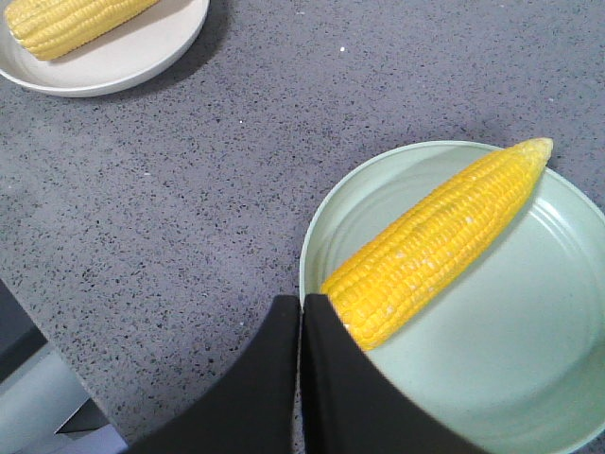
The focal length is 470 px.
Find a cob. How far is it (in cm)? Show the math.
Position in the image: (383, 286)
Opposite edges: (420, 201), (471, 261)
Size in the image = sqrt((471 - 420)^2 + (261 - 201)^2) = 79 px
Actual size ≈ 4.5 cm
Depth = focal length * actual size / size in the image = 470 * 4.5 / 79 = 26.8 cm
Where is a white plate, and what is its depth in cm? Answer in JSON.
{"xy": [130, 54], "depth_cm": 39.7}
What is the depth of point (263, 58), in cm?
39.6
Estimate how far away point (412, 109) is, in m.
0.366
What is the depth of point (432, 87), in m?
0.376
